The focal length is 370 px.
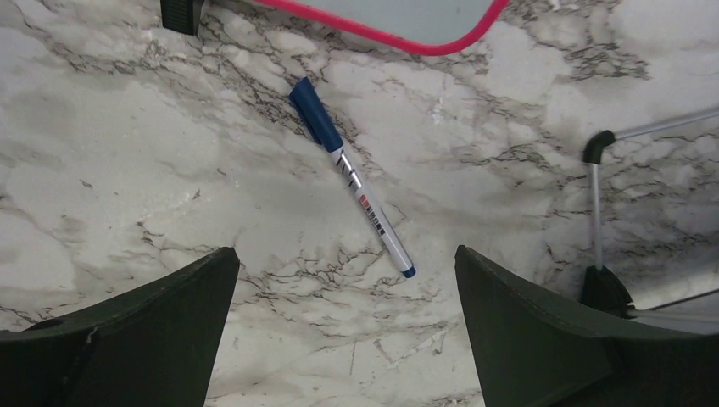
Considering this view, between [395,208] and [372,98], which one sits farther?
[395,208]

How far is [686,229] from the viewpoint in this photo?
0.299 metres

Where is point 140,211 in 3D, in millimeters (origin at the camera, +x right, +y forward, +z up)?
(-125, 205, -2)

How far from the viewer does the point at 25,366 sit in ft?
0.178

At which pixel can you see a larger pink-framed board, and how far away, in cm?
(398,25), 16.1 cm

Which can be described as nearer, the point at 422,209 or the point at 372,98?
the point at 372,98

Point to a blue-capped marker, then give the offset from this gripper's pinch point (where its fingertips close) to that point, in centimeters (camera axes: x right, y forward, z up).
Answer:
(352, 176), offset (0.1, 6.6, 3.7)

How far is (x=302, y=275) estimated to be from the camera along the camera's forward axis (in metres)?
0.238

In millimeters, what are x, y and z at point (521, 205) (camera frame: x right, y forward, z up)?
(111, 257, 2)

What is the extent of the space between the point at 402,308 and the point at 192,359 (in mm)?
175

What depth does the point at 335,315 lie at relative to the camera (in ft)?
0.827

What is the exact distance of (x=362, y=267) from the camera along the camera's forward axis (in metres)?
0.245

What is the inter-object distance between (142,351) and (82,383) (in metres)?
0.018

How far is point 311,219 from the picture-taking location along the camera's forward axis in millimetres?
228

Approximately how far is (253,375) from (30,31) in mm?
229

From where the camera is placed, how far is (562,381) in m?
0.070

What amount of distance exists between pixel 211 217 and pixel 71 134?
0.080 meters

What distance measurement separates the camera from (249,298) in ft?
0.771

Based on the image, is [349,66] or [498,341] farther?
[349,66]
